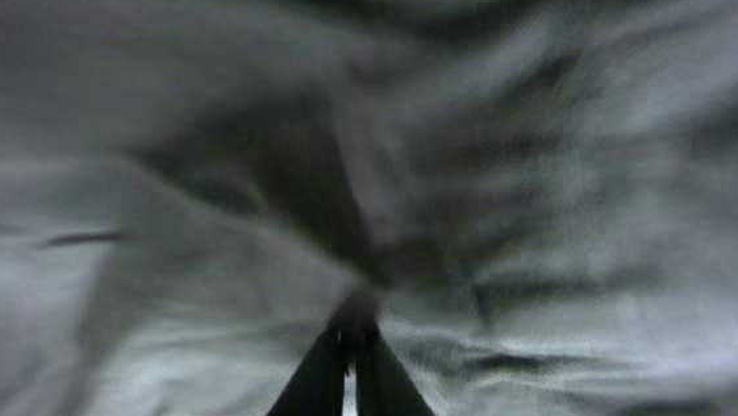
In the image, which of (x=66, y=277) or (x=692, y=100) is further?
(x=66, y=277)

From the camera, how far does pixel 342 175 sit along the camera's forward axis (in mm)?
93

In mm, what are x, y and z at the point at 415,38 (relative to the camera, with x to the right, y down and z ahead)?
(8, -29, 73)

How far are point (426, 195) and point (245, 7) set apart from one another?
0.051 metres

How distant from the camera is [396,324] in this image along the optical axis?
0.366ft

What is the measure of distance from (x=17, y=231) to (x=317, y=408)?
0.097m

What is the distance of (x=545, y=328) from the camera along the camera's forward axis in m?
0.110

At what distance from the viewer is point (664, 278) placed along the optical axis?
0.094 metres

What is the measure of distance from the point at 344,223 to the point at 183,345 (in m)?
0.061

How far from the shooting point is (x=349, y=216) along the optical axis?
9.8 centimetres

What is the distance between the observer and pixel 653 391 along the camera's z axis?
118 mm

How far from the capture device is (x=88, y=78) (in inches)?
3.45

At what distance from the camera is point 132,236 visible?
104 mm

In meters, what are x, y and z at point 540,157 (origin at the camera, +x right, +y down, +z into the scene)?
(0.032, -0.010, 0.082)

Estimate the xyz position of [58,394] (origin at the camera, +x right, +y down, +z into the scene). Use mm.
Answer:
(-97, 58, 129)

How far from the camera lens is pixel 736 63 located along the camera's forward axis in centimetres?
6.7

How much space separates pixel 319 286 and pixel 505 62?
0.067 metres

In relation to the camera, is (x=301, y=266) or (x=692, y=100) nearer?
(x=692, y=100)

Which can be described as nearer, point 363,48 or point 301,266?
point 363,48

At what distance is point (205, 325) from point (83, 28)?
0.252ft
